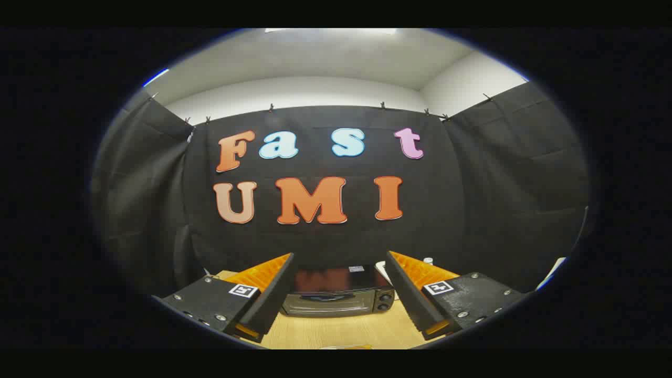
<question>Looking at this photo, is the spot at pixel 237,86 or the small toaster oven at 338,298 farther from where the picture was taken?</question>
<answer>spot at pixel 237,86</answer>
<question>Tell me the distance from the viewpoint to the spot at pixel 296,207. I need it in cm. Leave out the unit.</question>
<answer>88.5</answer>
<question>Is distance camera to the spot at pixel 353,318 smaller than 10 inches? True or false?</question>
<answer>false</answer>
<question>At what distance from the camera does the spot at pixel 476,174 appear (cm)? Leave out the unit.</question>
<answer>84.9</answer>
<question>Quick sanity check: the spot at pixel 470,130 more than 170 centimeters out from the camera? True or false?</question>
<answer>false</answer>
